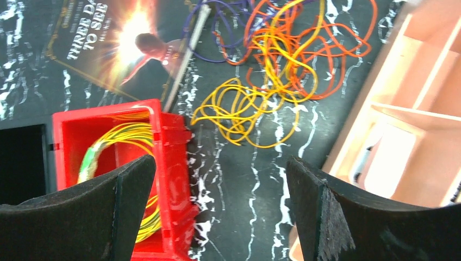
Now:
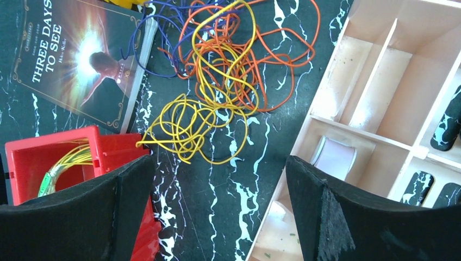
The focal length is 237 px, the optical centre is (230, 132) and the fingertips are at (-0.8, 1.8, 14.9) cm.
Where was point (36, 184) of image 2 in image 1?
[78, 158]
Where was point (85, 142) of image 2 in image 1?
[130, 119]
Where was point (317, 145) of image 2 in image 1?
[370, 131]
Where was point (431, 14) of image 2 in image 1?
out of view
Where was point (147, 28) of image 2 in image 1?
[201, 13]
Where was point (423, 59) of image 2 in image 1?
out of view
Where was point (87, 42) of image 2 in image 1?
[134, 23]
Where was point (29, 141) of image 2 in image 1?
[80, 112]
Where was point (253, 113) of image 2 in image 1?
[304, 100]
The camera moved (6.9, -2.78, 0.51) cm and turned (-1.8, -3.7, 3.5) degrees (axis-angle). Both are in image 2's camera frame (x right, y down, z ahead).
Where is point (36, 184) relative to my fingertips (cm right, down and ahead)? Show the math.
Same point in image 1: (78, 158)
Lens distortion: small
Without the rotation = (78, 158) rotated by (1.8, 3.7, -3.5) degrees = (101, 158)
Shift in x = 101 - 36 = 65 px
Pixels from centre = 101 - 230 = -129 px
Depth = (focal length * move right - pixels from centre * move ahead) / shift = (237 * 6.9 - (-129) * 0.51) / 65 = (1635.3 - (-65.79)) / 65 = 1701.09 / 65 = 26.2 cm
Right of the camera ~ -21.9 cm
Down from the camera ~ 5.8 cm
Offset = (right, down, depth) - fingertips = (-21.9, 5.8, 26.2) - (-0.8, 1.8, 14.9) = (-21.1, 4.0, 11.3) cm
If I closed now, would that point be between the fingertips? no
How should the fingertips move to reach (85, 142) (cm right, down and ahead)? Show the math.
Same point in image 1: (130, 119)
Lens distortion: small
Without the rotation = (130, 119) rotated by (1.8, 3.7, -3.5) degrees = (147, 117)
Shift in x = 147 - 85 = 62 px
Pixels from centre = 147 - 230 = -83 px
Depth = (focal length * move right - pixels from centre * move ahead) / shift = (237 * 6.9 - (-83) * 0.51) / 62 = (1635.3 - (-42.33)) / 62 = 1677.63 / 62 = 27.1 cm
Right of the camera ~ -16.8 cm
Down from the camera ~ 1.1 cm
Offset = (right, down, depth) - fingertips = (-16.8, 1.1, 27.1) - (-0.8, 1.8, 14.9) = (-16.0, -0.7, 12.2) cm
If I closed now, would that point be between the fingertips? no
